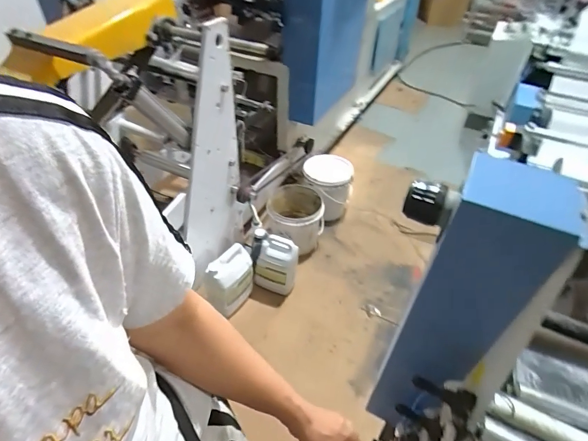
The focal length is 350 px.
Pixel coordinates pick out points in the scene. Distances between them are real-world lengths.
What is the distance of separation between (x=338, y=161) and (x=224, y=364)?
1.583 m

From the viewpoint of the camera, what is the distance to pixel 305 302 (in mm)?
1570

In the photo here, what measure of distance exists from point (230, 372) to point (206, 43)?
1.020m

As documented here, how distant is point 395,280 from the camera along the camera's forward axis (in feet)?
5.470

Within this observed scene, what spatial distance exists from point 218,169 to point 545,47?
219.8 cm

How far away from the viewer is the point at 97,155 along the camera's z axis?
17.8cm

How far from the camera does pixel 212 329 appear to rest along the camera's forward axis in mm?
393

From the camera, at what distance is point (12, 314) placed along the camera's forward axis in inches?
5.68

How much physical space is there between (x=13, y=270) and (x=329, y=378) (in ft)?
4.399

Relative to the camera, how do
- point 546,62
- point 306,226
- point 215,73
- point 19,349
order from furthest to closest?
1. point 546,62
2. point 306,226
3. point 215,73
4. point 19,349

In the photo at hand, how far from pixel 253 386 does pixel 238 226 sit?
127.5 centimetres

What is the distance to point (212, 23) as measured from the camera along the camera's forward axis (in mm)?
1038

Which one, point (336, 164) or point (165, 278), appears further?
point (336, 164)

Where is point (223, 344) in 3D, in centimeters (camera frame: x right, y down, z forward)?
(-8.0, 14.0, 39.8)

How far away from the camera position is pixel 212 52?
1.130m

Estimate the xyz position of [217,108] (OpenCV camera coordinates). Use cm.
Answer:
(-27.1, -39.9, 124.8)

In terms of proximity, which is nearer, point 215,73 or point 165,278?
point 165,278

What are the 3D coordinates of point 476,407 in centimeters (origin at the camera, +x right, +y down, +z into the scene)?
(28.2, 28.8, 54.5)

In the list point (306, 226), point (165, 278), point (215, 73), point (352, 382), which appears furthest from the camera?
point (306, 226)

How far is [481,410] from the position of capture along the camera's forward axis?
0.547 meters

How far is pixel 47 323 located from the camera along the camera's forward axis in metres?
0.152

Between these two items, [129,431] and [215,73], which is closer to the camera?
[129,431]

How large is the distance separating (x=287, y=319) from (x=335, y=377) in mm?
302
